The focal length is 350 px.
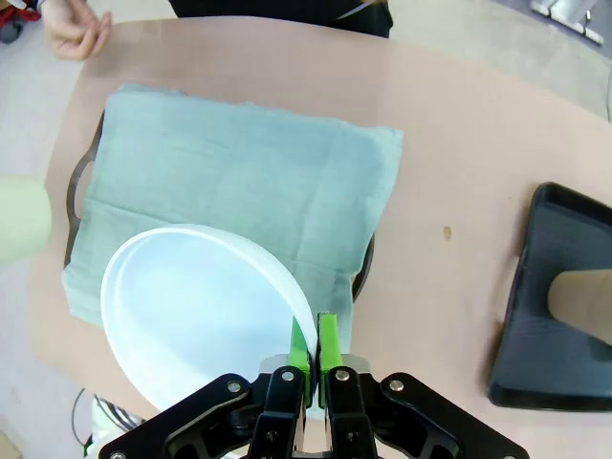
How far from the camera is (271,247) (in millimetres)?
402

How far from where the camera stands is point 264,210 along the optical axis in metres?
0.405

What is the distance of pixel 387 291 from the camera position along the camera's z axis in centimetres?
39.8

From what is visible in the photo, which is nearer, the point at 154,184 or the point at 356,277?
the point at 356,277

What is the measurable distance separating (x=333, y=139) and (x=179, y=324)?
0.287 metres

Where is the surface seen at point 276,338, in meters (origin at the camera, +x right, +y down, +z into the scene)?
(-0.017, 0.050, 0.168)

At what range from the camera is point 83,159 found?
40.9cm

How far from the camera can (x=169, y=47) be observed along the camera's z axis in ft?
1.421

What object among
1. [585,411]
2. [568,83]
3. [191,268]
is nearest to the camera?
[191,268]

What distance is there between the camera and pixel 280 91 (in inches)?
16.38

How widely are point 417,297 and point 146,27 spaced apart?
0.563 m

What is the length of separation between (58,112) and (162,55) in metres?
1.357

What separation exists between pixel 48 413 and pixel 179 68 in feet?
5.736

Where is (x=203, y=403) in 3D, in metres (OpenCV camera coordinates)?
(-0.032, 0.049, 0.092)

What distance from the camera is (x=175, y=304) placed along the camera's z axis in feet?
0.548

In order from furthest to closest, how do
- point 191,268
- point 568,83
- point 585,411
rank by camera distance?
point 568,83 → point 585,411 → point 191,268

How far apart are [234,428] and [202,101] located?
0.402 m

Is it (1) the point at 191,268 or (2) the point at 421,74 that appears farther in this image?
(2) the point at 421,74

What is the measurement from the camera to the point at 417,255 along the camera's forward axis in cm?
39.6

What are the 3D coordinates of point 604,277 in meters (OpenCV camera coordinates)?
(0.303, 0.042, 0.264)

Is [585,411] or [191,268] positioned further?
[585,411]

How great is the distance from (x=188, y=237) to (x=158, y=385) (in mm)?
87

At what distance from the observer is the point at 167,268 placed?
0.161m
